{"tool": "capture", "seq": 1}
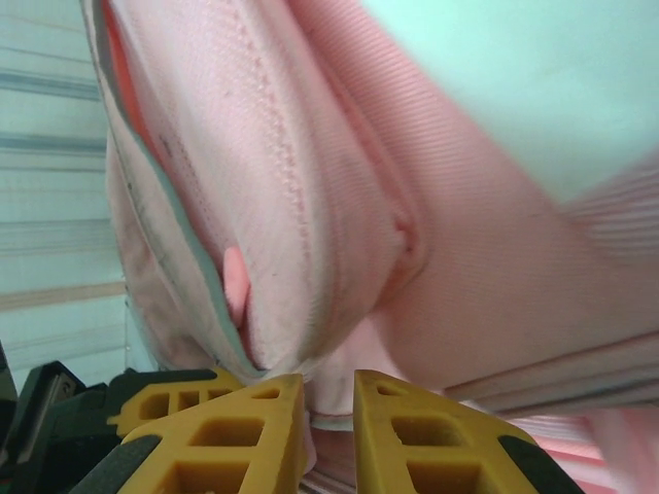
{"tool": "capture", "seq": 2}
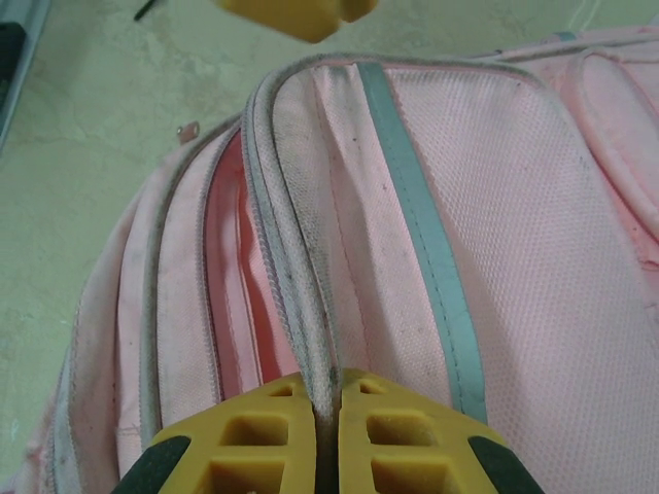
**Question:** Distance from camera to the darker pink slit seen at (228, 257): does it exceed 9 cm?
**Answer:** Yes.

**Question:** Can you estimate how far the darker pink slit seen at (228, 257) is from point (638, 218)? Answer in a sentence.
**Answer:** A straight line from point (638, 218) to the darker pink slit seen at (228, 257) would be 16.5 cm long.

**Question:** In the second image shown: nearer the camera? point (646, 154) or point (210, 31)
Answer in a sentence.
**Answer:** Point (646, 154) and point (210, 31) differ in depth, and the closer of them is point (646, 154).

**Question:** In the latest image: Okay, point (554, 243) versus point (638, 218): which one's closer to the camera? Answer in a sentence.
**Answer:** Between point (638, 218) and point (554, 243), the nearer to the camera turns out to be point (554, 243).

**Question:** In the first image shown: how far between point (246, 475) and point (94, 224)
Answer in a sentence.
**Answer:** In the real scene, point (246, 475) and point (94, 224) are separated by 61.4 cm, point to point.

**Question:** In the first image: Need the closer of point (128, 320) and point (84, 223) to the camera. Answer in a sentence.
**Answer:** In the comparison between point (128, 320) and point (84, 223), the closer to the camera is point (84, 223).

